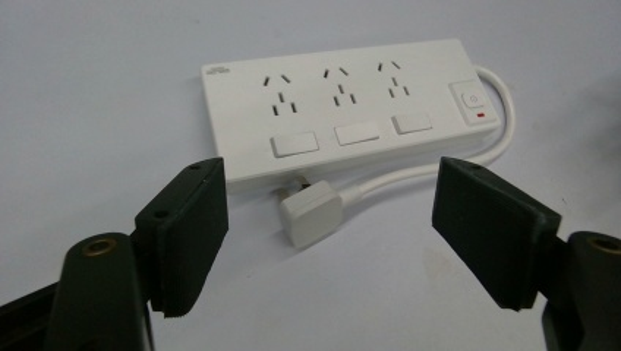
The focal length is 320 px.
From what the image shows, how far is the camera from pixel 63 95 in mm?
212

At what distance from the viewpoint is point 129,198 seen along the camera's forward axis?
0.199 m

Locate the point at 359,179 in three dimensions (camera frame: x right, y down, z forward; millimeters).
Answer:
(35, 2, 232)

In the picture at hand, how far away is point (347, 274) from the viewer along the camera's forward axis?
20.8 cm

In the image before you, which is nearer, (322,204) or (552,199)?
(322,204)

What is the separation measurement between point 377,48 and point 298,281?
7.05 inches

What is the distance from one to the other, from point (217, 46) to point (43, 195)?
0.507 feet

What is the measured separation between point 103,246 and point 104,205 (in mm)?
150

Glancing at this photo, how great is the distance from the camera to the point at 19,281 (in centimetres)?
17.4

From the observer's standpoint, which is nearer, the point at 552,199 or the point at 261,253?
the point at 261,253

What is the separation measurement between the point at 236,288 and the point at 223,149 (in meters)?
0.085

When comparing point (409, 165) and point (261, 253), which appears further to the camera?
point (409, 165)

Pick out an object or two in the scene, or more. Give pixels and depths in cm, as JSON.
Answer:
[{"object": "white power strip", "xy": [344, 110], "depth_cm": 21.8}]

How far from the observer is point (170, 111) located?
22.2 centimetres

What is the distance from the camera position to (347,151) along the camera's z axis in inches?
8.22

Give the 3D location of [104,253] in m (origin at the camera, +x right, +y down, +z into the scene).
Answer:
(-0.043, 0.016, 0.066)

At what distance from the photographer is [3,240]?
0.179 meters

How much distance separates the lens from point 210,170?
0.091 metres
